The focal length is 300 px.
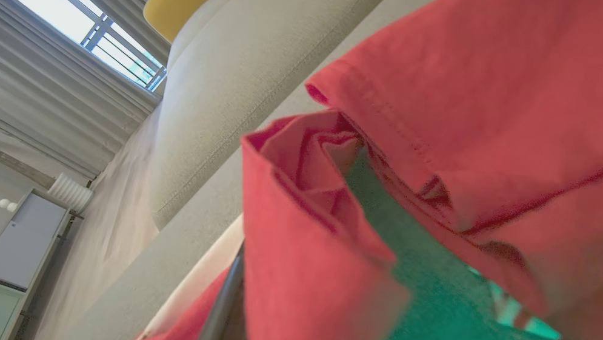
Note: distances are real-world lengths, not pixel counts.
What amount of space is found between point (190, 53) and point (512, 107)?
110.6cm

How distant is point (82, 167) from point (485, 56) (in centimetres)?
417.9

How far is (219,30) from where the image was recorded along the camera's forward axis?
2.884 ft

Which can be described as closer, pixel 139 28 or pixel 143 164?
pixel 143 164

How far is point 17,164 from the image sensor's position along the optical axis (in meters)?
2.545

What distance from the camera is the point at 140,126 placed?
3.254 metres

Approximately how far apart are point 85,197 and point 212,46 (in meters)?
2.826

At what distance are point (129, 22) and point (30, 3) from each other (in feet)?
3.135

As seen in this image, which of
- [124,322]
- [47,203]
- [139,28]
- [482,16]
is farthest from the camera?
[139,28]

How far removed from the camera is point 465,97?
114 mm

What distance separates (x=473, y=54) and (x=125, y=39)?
3.818m

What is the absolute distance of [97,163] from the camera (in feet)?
11.048

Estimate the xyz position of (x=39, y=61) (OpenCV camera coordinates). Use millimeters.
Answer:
(-2641, -1107, 2780)

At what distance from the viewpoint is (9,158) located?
8.225 ft

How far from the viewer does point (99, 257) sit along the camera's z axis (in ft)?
5.393

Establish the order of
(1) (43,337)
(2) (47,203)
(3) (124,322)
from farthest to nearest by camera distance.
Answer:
(2) (47,203), (1) (43,337), (3) (124,322)

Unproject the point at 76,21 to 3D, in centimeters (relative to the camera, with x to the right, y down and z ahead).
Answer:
(-230.9, -153.2, 288.2)

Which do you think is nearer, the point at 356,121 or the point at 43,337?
the point at 356,121

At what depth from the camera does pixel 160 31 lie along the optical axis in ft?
7.716

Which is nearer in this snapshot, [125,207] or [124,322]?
[124,322]

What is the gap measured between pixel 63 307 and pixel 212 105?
1.872 m

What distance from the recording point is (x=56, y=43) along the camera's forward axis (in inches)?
108.64

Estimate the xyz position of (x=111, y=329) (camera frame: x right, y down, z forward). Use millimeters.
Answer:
(-175, 147, 254)
